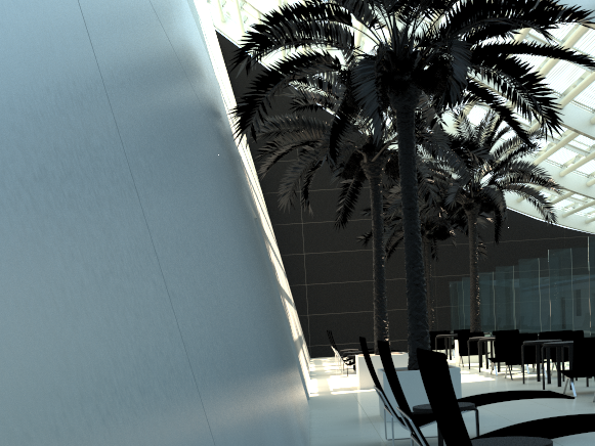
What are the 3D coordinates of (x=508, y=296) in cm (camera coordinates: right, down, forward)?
(600, 203, 2547)

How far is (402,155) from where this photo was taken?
1218cm

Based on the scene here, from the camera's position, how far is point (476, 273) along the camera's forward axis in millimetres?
25127

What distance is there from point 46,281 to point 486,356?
2076 cm

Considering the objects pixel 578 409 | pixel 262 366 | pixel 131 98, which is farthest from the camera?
pixel 578 409

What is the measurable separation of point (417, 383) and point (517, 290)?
14.5 metres

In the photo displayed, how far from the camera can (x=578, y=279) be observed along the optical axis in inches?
764

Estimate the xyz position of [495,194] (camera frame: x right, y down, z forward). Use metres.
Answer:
(5.17, -0.72, 24.02)

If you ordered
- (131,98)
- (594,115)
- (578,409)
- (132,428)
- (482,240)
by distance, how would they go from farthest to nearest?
(482,240)
(594,115)
(578,409)
(131,98)
(132,428)

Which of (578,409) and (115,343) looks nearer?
(115,343)

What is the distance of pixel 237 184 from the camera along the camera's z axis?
11.0 metres

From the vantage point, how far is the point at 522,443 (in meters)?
5.17

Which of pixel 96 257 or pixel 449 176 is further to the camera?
pixel 449 176

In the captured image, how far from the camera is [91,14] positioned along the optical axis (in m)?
2.90

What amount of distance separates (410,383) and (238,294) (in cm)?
625

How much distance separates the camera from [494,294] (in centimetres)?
2826

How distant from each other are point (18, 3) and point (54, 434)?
102cm

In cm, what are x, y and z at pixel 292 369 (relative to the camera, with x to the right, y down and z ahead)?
(-7, 180, 1106)

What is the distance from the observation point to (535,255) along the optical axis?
3661 centimetres

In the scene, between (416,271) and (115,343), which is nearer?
(115,343)

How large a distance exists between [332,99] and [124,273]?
1685cm

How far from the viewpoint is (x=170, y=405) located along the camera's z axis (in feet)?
6.81

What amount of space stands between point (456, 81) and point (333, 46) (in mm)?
2022
